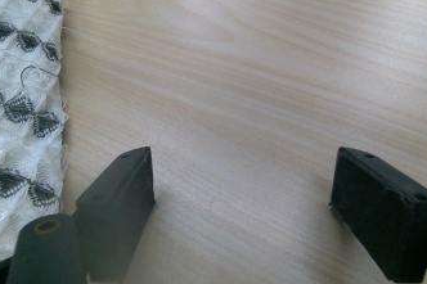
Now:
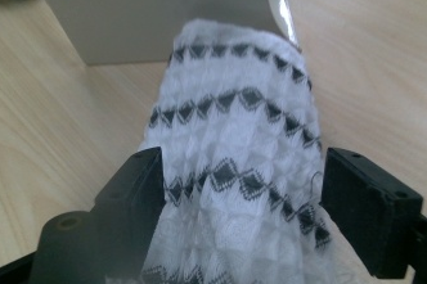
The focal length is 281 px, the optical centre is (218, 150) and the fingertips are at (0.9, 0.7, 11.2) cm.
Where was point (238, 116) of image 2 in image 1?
out of view
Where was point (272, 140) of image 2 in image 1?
out of view
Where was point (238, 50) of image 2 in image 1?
out of view
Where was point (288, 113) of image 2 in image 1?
out of view
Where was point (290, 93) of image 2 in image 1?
[11, 6]
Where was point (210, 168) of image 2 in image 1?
out of view
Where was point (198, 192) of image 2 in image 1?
out of view
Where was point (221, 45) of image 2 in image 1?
out of view
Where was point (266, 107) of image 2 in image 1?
out of view
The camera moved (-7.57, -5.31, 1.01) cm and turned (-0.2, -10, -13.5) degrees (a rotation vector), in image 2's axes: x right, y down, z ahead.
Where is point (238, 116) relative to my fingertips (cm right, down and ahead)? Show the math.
In image 1: out of view, so can't triangulate
Estimated depth ≈ 10.6 cm
Right of the camera = (x − centre x) × depth / focal length = (238 − 218) × 10.6 / 281 = 0.8 cm
Down from the camera = (y − centre y) × depth / focal length = (116 − 150) × 10.6 / 281 = -1.3 cm
From the fingertips = (right, down, depth) − fingertips = (0.8, -1.3, 10.6) − (0.9, 0.7, 11.2) = (-0.1, -2.0, -0.6) cm
Between the fingers? no
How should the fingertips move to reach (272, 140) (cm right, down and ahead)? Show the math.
In image 1: out of view, so can't triangulate
Estimated depth ≈ 9.7 cm
Right of the camera = (x − centre x) × depth / focal length = (272 − 218) × 9.7 / 281 = 1.9 cm
Down from the camera = (y − centre y) × depth / focal length = (140 − 150) × 9.7 / 281 = -0.3 cm
From the fingertips = (right, down, depth) − fingertips = (1.9, -0.3, 9.7) − (0.9, 0.7, 11.2) = (1.0, -1.0, -1.5) cm
Between the fingers? maybe
